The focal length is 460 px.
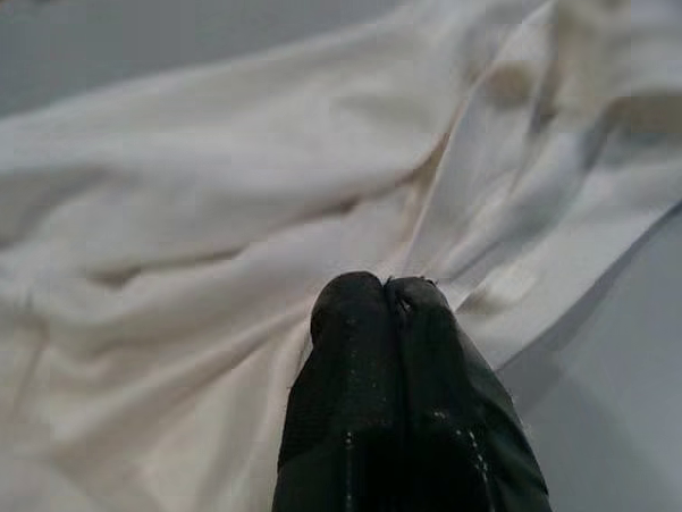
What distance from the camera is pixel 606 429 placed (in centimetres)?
10.9

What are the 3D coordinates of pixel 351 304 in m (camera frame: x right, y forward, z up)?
(0.002, 0.080, -0.009)

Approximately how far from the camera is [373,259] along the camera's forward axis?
128 mm

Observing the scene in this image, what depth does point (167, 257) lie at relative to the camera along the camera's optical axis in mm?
131

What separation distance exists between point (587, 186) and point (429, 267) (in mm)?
60

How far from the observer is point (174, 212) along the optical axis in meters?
0.14

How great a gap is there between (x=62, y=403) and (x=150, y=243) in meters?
0.05

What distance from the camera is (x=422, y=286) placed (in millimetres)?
90

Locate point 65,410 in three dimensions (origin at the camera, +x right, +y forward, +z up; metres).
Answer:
(-0.071, 0.116, -0.040)

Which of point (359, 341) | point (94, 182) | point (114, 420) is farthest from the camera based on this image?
point (94, 182)

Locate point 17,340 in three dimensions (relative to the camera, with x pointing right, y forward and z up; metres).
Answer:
(-0.087, 0.123, -0.023)

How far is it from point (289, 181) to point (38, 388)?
88 mm

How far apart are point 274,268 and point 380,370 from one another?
0.206 feet

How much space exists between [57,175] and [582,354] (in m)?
0.17

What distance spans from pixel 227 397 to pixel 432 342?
0.206ft

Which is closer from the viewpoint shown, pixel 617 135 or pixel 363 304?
pixel 363 304

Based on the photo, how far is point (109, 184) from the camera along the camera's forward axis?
14.7 centimetres

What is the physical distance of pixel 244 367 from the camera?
4.52 inches

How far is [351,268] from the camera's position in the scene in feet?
0.41

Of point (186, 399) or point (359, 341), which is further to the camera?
point (186, 399)

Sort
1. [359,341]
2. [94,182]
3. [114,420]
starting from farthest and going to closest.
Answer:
1. [94,182]
2. [114,420]
3. [359,341]

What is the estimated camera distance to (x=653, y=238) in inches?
5.06

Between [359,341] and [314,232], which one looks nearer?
[359,341]
